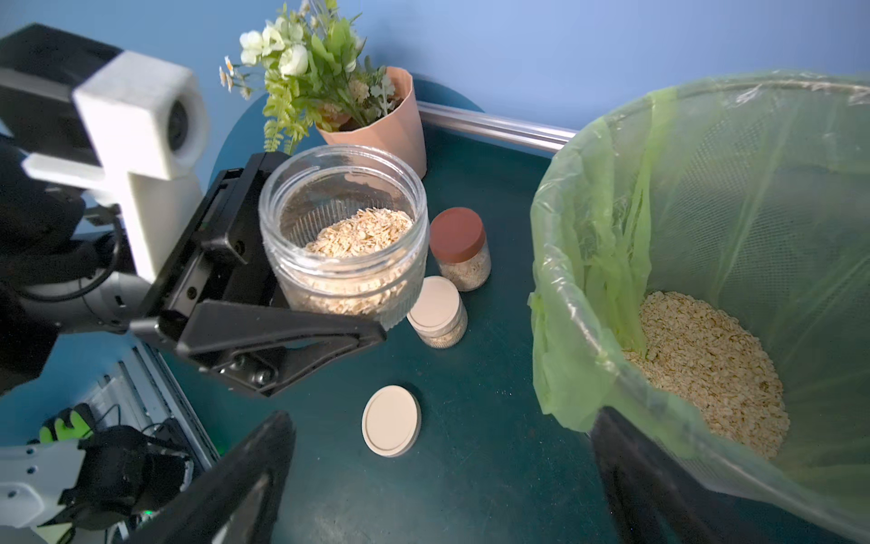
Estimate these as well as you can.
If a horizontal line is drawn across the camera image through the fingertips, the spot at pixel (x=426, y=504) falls below it.
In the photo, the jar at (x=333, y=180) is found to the left of the gripper.
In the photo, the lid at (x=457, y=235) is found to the right of the gripper.
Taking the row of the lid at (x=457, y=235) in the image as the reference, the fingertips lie below it.
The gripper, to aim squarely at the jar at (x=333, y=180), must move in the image up.
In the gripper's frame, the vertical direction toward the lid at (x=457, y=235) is down.
